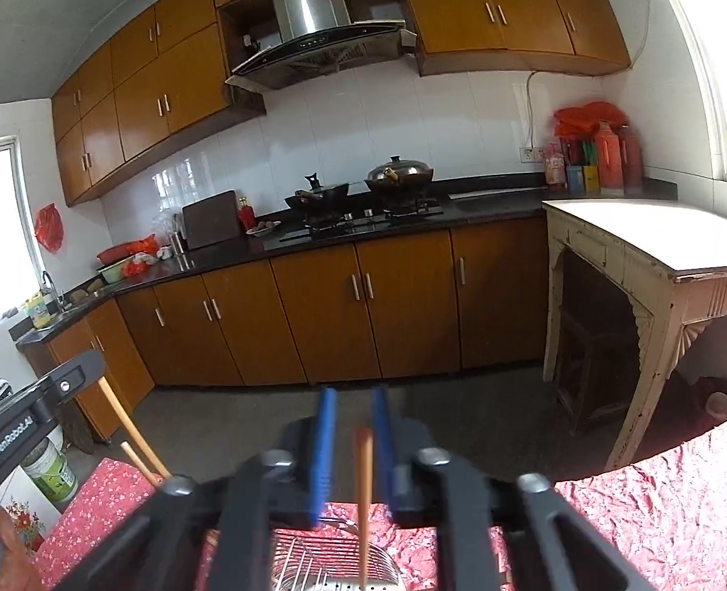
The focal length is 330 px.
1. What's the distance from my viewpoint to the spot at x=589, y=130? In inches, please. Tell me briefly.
The distance between the lens and the spot at x=589, y=130 is 45.8in.
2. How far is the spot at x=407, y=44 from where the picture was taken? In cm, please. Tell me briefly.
The range from the camera to the spot at x=407, y=44 is 119.9cm.
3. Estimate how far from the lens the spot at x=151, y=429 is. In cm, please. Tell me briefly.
Seen from the camera, the spot at x=151, y=429 lies at a depth of 142.7cm.
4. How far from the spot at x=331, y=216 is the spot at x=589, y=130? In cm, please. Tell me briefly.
The spot at x=589, y=130 and the spot at x=331, y=216 sit about 135.7cm from each other.
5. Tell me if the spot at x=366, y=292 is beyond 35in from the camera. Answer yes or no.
Yes.
